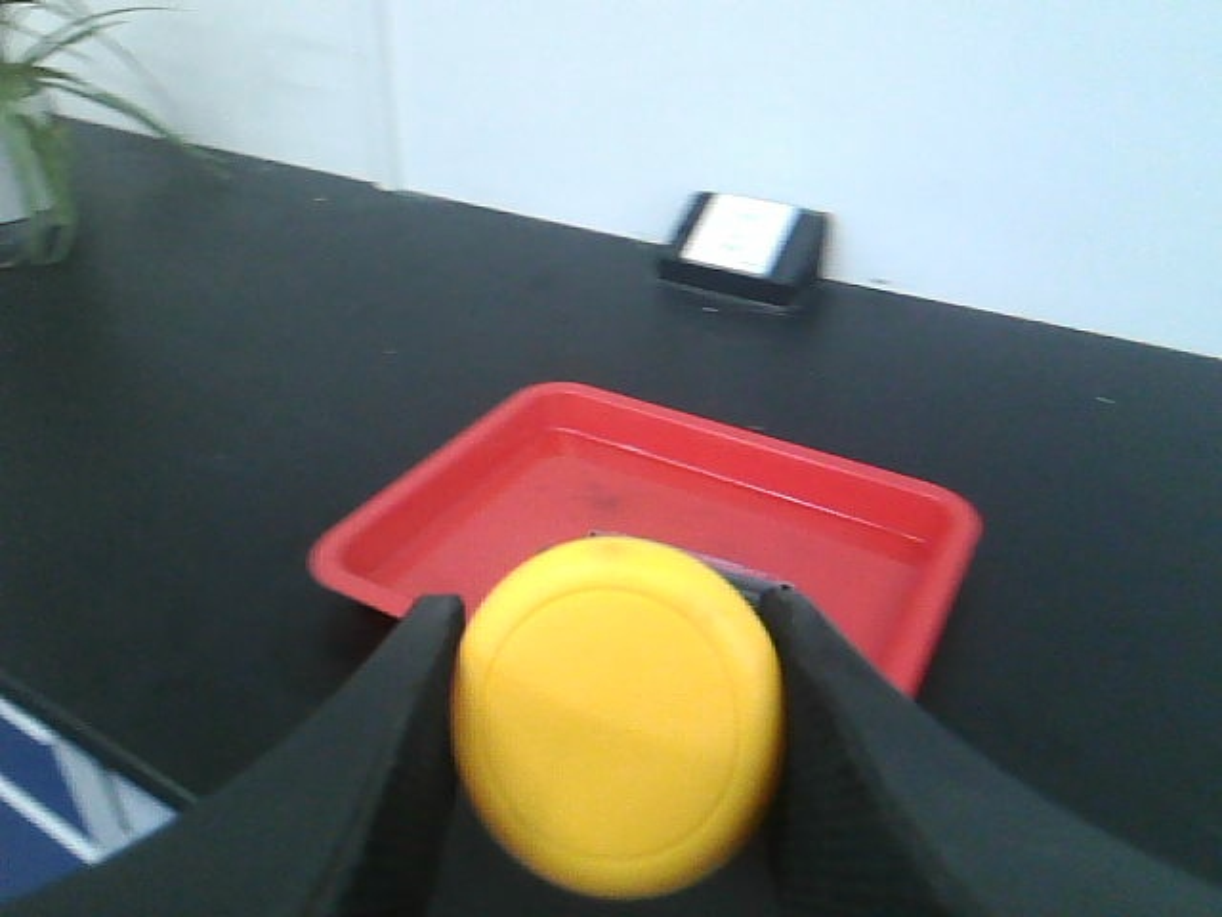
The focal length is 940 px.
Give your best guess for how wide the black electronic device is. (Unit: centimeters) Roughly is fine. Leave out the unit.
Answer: 15
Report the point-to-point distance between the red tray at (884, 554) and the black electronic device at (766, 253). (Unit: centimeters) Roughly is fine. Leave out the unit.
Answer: 41
